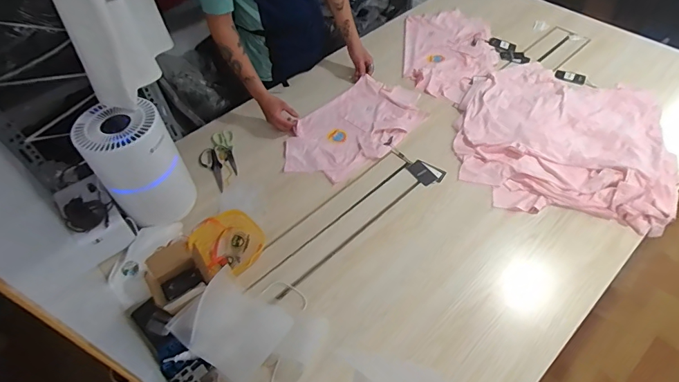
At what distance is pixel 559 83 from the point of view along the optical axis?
144.1 cm

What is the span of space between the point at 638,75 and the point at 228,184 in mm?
1511

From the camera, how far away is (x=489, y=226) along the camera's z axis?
1.10 meters

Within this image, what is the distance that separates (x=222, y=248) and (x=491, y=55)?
1.22 meters

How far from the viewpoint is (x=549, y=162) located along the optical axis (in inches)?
47.01

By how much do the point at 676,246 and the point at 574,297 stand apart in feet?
4.39

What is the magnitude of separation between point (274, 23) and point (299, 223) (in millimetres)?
679

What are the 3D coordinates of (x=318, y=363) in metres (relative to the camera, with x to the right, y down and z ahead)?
(-0.046, 0.376, 0.884)

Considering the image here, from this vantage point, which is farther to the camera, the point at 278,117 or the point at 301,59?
the point at 301,59

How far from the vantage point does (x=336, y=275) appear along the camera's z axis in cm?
102.9

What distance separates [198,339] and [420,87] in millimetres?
1082

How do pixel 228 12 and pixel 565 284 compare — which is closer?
pixel 565 284

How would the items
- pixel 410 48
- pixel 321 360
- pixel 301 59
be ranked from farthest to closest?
pixel 410 48 > pixel 301 59 > pixel 321 360

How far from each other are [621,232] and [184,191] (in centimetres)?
119.2

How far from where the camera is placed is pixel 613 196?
1.10 m

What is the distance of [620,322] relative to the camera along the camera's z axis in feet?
5.50

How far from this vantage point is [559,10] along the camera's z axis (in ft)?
5.74

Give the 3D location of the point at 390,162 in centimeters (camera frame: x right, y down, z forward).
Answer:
(15.6, -8.8, 124.7)

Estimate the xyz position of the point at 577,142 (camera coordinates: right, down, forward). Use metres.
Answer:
(0.727, -0.147, 1.241)

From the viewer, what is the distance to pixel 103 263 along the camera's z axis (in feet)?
3.58

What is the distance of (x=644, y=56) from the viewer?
1.53 m

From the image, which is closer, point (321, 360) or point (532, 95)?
point (321, 360)

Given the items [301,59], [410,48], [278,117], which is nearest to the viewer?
[278,117]
